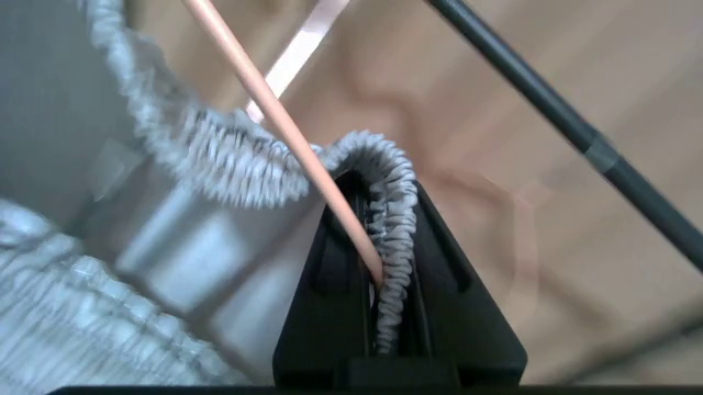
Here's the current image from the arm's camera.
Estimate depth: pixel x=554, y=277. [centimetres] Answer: 53.7 centimetres
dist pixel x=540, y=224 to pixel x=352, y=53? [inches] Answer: 14.6 inches
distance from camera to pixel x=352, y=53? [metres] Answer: 0.516 metres
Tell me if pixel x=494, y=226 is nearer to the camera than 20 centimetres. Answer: no
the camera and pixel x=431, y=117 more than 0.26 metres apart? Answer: yes
